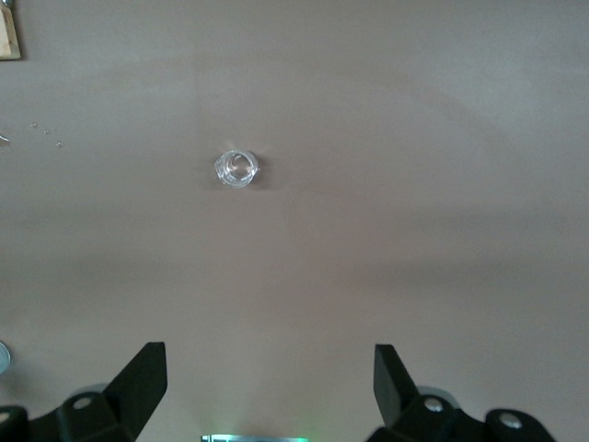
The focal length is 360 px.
What distance separates the spot at (x=515, y=218) from the camera?
a: 37.8cm
b: 53.4cm

b: 53.4cm

What distance separates the spot at (x=89, y=395) from the camera?
a: 10.8cm
b: 5.3cm

a: 10.8cm

What distance separates the spot at (x=403, y=117) from the camera?
a: 50.0cm
b: 105.9cm

a: 50.0cm

What distance separates the spot at (x=371, y=260) from the camera?
a: 87.3cm
b: 137.1cm
c: 55.6cm
d: 215.4cm

c: 55.6cm

What distance separates the spot at (x=45, y=123) from the camera?
a: 7.2cm
b: 13.8cm
c: 51.1cm
d: 26.6cm

c: 51.1cm

What distance separates the spot at (x=458, y=304) from the camera?
a: 57.2cm
b: 30.5cm

a: 57.2cm

distance camera the spot at (x=441, y=408)
a: 10.2cm
b: 4.8cm

a: 10.2cm

How long would a straight line from the spot at (x=515, y=218) to the spot at (x=89, y=395) be?
a: 39.4cm
b: 58.3cm

b: 58.3cm

